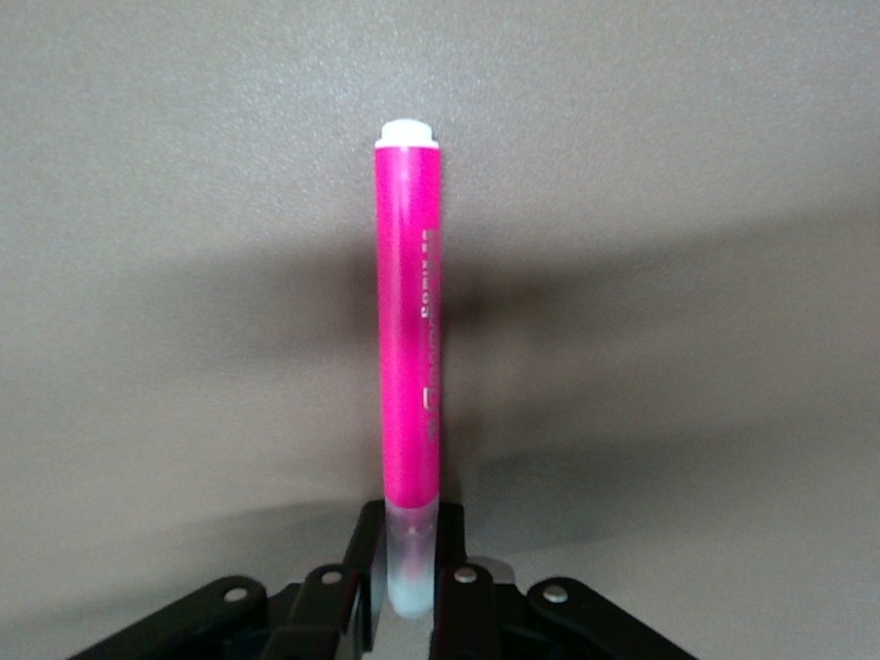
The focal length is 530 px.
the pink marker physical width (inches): 0.5
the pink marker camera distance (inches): 4.4
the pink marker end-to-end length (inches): 5.0
